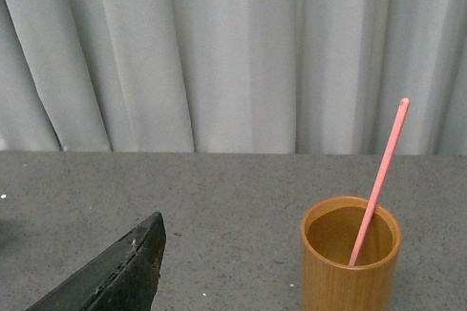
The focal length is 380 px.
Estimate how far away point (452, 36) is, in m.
0.548
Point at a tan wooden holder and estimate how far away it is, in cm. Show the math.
Pixel: (349, 288)
Opposite edges: (302, 278), (392, 278)
Apparent span = 392 − 302 = 90 px
Real span ≈ 7.2 cm
Distance = focal length × real span / apparent span = 380 × 7.2 / 90 = 30.4 cm
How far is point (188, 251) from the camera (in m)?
0.453
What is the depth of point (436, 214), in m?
0.509
